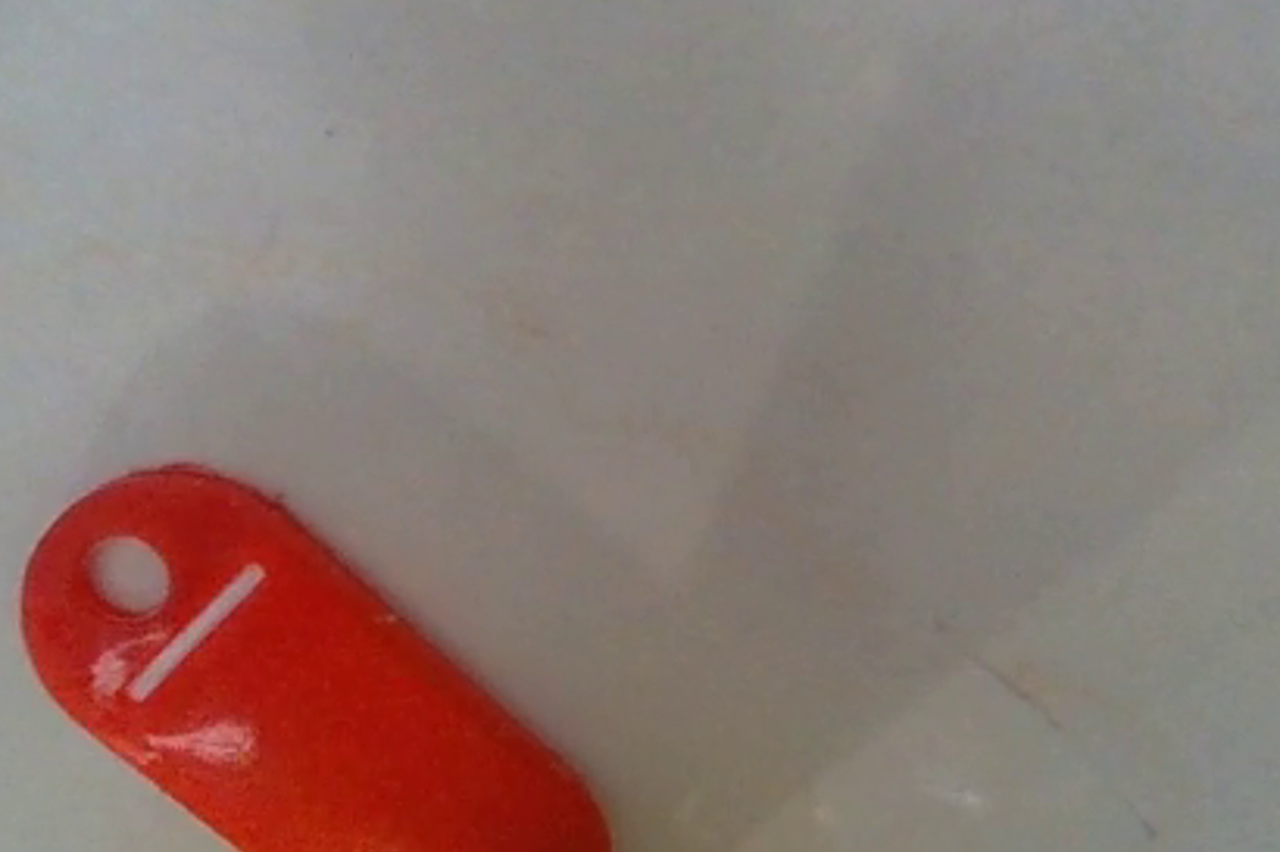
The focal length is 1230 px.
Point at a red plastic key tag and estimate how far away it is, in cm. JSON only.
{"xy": [270, 691], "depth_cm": 8.6}
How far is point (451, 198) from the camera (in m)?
0.077
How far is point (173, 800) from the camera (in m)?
0.093
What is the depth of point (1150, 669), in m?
0.089
